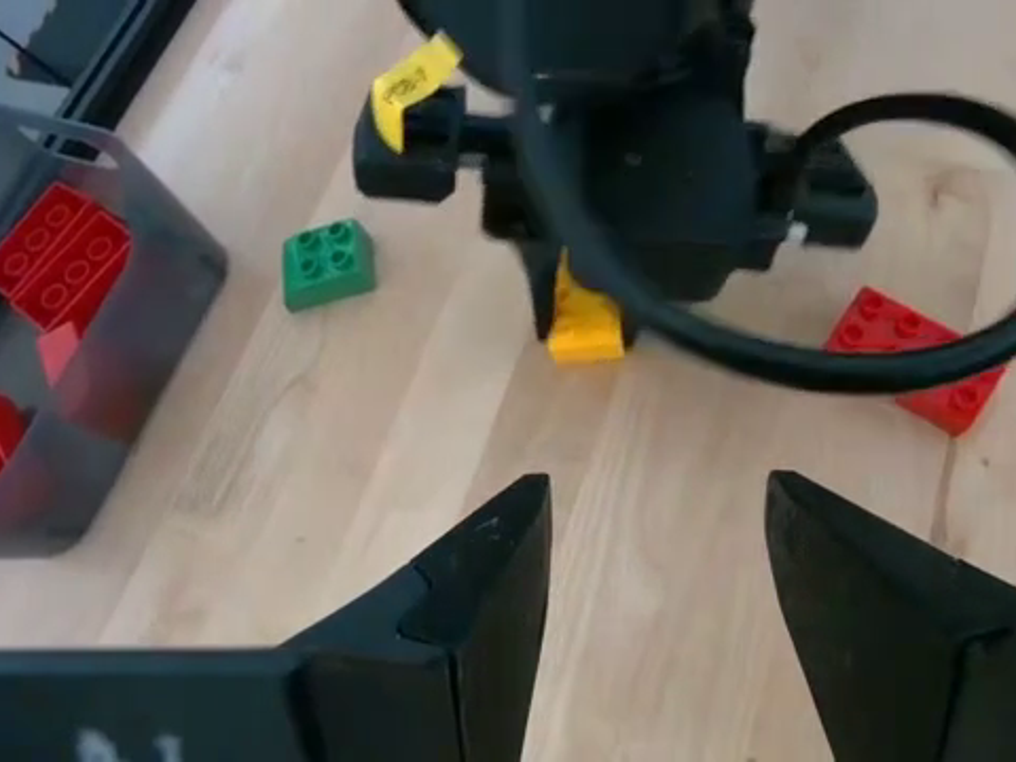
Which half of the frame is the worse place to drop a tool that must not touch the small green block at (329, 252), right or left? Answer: left
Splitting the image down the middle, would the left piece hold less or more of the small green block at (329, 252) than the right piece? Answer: more
